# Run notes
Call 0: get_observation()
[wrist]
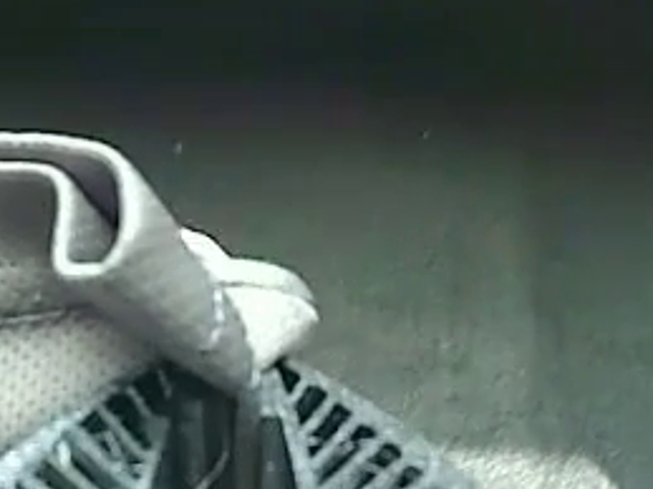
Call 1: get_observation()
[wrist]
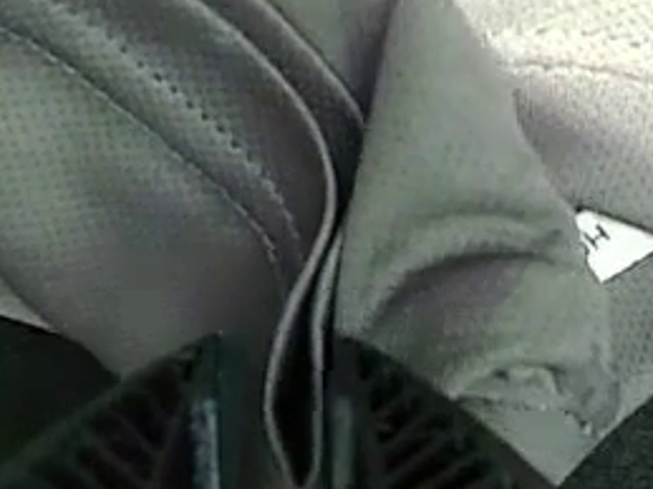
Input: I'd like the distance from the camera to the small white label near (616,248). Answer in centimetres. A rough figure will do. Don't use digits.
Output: fifteen centimetres
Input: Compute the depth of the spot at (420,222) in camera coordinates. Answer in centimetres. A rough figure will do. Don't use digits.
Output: fourteen centimetres
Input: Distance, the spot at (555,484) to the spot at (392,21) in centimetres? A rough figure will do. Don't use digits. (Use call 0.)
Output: nineteen centimetres
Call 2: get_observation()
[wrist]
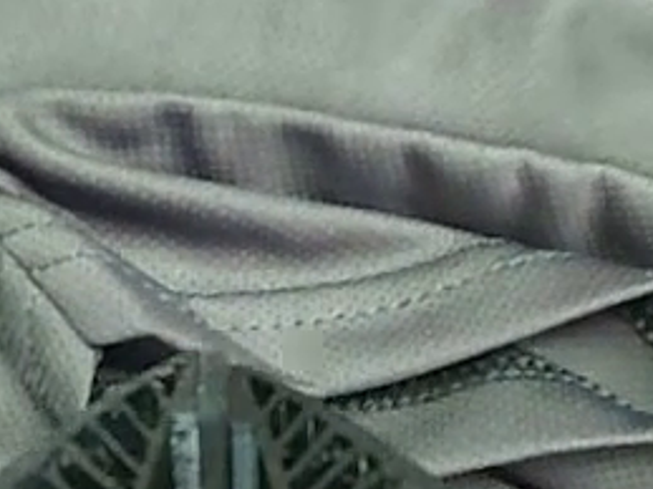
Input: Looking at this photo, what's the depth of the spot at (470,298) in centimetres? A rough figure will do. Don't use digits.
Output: sixteen centimetres
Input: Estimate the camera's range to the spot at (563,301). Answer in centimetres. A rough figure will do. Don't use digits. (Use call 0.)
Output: forty centimetres
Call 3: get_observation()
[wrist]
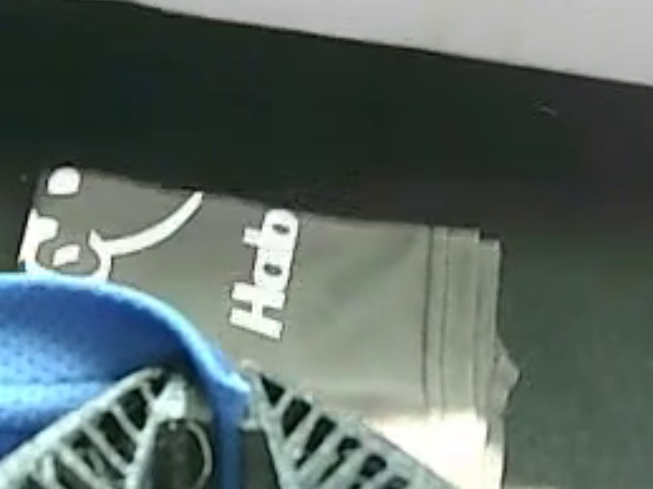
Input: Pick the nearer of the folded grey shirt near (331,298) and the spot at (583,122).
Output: the folded grey shirt near (331,298)
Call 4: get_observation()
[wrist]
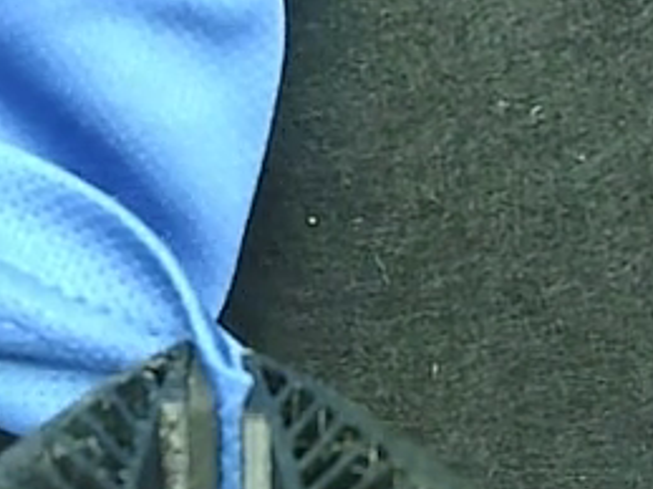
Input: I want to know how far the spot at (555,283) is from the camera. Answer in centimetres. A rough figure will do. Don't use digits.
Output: nineteen centimetres
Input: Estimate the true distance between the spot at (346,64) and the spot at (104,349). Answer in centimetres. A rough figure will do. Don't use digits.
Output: six centimetres
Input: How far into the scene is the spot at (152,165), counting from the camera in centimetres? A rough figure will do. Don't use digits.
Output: sixteen centimetres
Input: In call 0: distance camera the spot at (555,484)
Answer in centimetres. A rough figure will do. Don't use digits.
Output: thirty-seven centimetres
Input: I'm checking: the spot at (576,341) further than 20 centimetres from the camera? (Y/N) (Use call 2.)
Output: N
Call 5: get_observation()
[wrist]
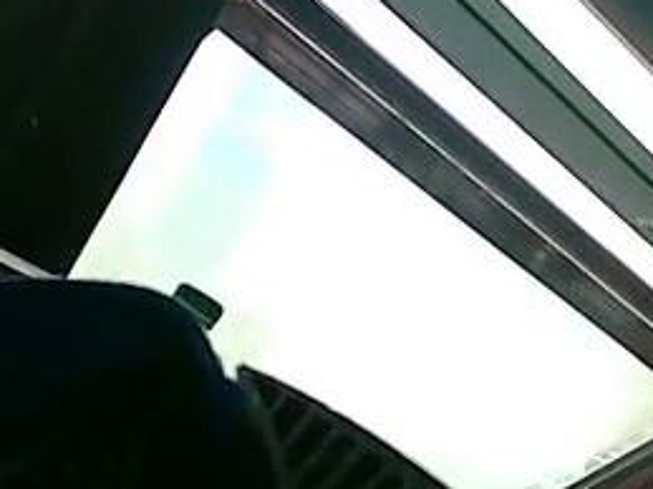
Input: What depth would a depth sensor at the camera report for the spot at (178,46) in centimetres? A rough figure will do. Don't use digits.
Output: seventy centimetres
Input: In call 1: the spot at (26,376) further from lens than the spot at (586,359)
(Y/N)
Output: Y
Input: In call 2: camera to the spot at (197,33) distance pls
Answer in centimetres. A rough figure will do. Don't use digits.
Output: fifteen centimetres
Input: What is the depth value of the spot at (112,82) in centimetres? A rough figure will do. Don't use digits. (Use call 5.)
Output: sixty-nine centimetres
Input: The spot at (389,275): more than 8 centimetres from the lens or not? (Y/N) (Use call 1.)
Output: Y
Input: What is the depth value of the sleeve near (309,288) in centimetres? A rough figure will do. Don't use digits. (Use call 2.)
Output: sixteen centimetres
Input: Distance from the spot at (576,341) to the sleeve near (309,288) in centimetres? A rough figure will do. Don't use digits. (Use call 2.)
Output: four centimetres
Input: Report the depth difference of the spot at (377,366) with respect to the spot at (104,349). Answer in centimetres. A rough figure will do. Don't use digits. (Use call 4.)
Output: four centimetres
